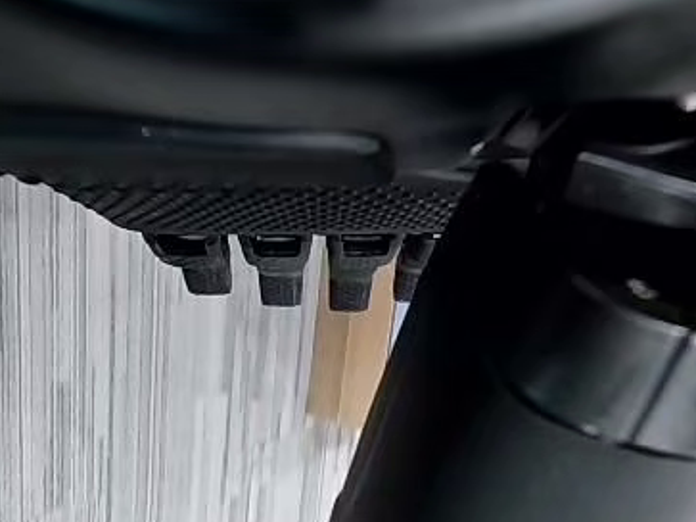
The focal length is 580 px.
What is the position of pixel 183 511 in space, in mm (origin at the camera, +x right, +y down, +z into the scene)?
(-281, 429, 933)

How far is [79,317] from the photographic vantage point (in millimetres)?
739

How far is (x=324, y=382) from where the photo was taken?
1227 mm

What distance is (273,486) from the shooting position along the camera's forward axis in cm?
116.0

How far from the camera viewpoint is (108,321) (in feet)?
2.54

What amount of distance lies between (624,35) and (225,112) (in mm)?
35

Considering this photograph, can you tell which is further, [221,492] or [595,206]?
[221,492]

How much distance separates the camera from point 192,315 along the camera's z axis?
3.006 feet

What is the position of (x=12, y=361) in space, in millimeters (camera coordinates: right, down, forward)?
(-402, 121, 670)

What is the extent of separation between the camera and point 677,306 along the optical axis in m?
0.05

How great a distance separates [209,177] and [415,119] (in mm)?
26

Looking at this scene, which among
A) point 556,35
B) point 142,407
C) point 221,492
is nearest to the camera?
point 556,35

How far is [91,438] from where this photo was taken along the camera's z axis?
2.521 feet

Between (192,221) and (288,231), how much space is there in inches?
0.69

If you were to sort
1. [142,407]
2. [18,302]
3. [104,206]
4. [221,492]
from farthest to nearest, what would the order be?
1. [221,492]
2. [142,407]
3. [18,302]
4. [104,206]

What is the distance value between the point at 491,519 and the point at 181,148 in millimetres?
51

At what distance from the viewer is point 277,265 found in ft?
0.60

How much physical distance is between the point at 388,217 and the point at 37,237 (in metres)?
0.70

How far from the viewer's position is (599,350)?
51 mm

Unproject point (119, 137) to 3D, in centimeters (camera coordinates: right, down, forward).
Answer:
(-2.4, -1.3, 6.3)

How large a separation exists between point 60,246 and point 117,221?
0.69m

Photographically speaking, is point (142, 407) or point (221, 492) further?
point (221, 492)
